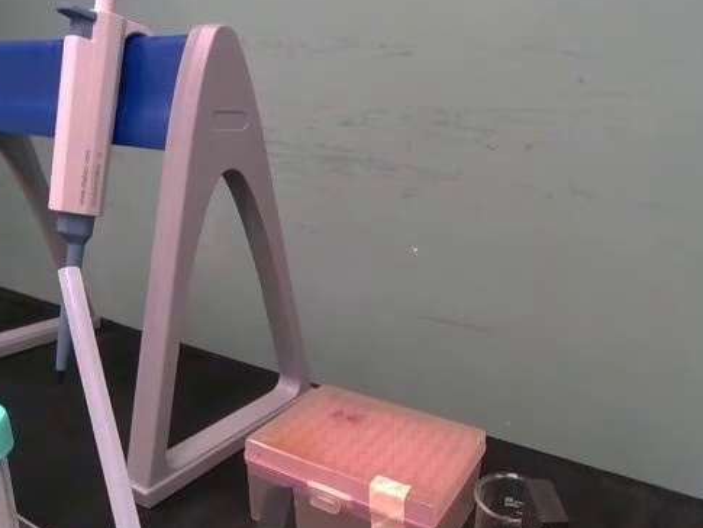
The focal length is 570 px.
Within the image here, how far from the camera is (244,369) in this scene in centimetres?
52.1

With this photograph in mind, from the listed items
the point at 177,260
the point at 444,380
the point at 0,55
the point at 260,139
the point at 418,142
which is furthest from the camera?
the point at 444,380

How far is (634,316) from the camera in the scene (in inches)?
23.82

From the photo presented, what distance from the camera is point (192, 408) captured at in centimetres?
45.8

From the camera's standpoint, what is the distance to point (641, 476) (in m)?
0.632

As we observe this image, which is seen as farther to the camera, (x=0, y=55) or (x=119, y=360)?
(x=119, y=360)

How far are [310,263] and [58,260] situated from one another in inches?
13.03

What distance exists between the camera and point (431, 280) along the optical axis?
0.723 m

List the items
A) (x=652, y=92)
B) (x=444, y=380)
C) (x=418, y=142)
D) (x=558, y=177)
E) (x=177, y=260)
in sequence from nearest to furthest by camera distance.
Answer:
1. (x=177, y=260)
2. (x=652, y=92)
3. (x=558, y=177)
4. (x=418, y=142)
5. (x=444, y=380)

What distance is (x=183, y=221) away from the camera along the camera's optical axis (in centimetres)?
32.6

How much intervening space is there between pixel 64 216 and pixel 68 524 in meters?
0.180

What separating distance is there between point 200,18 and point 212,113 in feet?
1.837

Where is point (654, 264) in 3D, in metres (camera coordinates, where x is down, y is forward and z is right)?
(0.001, 0.584, 0.318)

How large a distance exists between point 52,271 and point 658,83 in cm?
109.4

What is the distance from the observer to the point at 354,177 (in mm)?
747

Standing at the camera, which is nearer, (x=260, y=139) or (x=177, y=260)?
(x=177, y=260)

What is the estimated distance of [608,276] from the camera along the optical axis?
0.610 meters

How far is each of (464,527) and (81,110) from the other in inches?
13.03

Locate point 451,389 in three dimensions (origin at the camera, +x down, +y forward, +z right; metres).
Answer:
(0.166, 0.742, 0.132)

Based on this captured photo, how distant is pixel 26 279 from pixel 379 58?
928mm

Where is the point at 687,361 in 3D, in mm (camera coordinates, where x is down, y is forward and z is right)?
(104, 585, 359)

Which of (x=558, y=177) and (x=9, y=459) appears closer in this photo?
(x=9, y=459)

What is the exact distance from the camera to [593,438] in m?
0.656
